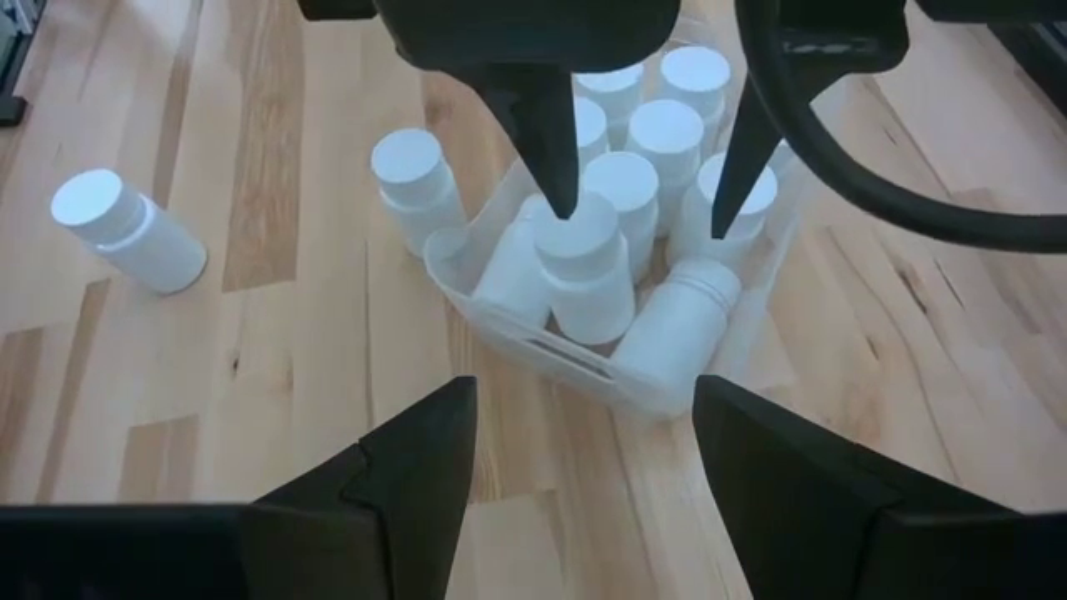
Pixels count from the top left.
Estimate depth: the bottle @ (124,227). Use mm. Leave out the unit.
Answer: 280
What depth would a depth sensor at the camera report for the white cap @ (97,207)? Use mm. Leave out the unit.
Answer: 269
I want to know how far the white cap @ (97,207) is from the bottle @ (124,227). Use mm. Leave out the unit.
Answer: 14
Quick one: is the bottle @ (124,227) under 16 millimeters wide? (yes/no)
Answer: No.
